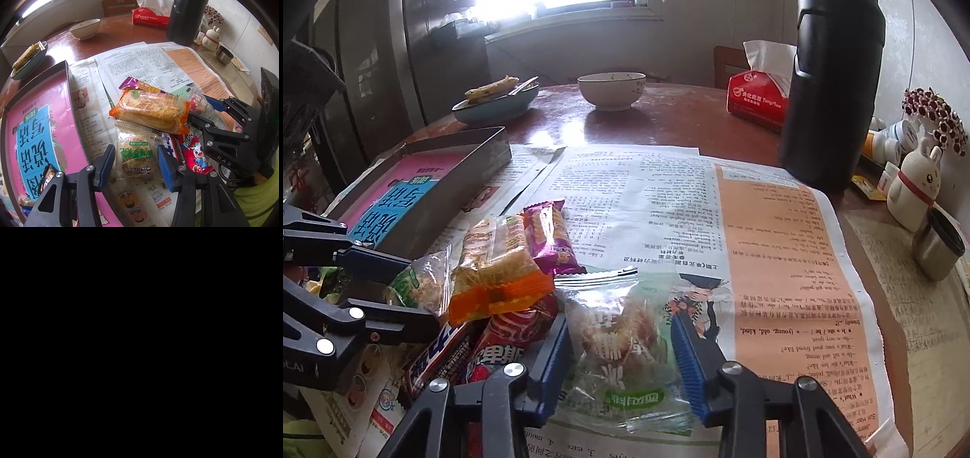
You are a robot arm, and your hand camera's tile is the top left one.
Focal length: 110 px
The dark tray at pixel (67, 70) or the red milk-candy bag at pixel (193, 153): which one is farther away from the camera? the dark tray
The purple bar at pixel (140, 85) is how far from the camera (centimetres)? 15.8 cm
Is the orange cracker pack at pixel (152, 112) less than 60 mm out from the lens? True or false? false
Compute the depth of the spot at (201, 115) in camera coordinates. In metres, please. 0.136 m
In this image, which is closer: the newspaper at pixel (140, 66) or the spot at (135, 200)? the spot at (135, 200)
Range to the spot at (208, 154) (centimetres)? 10.0 cm
